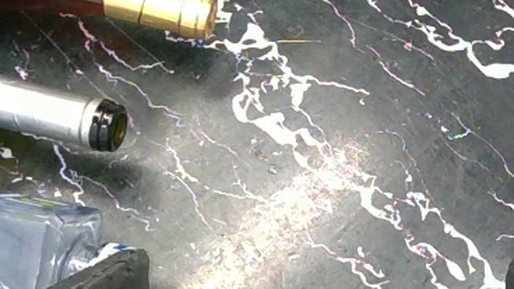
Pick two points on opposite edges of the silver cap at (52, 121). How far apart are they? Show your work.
True size ≈ 2.7 cm
Edges: (48, 140), (59, 91)
Size in the image = sqrt((59 - 48)^2 + (140 - 91)^2) = 50 px
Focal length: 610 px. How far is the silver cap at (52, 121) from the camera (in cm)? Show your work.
Depth = focal length * true size / size in the image = 610 * 2.7 / 50 = 32.9 cm
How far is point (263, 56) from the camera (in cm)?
41.2
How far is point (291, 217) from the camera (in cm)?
37.9
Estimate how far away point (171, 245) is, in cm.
36.5
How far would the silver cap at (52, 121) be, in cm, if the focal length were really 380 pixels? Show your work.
Depth = focal length * true size / size in the image = 380 * 2.7 / 50 = 20.5 cm
